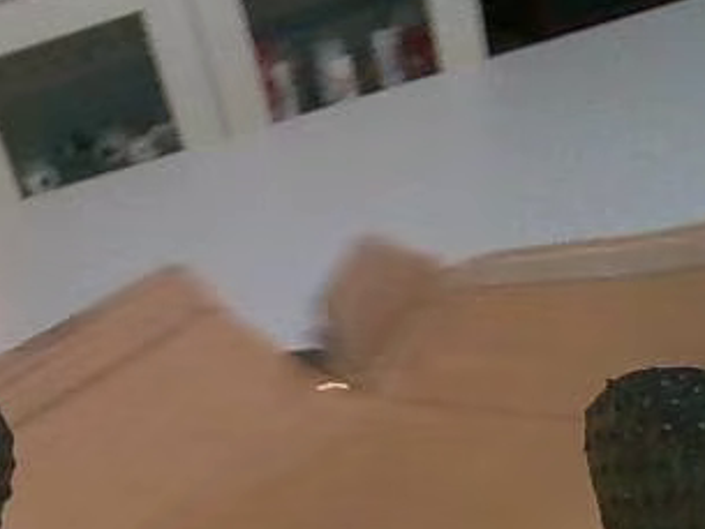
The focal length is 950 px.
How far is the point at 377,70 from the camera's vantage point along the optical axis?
49.53 inches

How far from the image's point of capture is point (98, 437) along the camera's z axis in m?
0.243

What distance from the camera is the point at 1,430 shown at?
0.311ft

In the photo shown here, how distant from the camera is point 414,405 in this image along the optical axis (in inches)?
10.15

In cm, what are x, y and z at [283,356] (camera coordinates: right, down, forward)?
(-2.1, 2.7, 27.4)

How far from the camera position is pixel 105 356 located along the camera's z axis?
26.8 cm

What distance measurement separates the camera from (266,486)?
231 mm

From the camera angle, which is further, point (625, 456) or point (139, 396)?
point (139, 396)

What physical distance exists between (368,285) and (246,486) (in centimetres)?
7.3

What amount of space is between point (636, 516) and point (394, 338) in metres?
0.185

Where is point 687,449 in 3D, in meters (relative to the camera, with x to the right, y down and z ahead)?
(0.029, 0.017, 0.086)

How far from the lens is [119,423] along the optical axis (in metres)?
0.248

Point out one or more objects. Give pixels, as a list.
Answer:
- cardboard (403, 472)

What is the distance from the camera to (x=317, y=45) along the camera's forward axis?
1237 mm

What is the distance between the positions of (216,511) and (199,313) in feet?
0.262
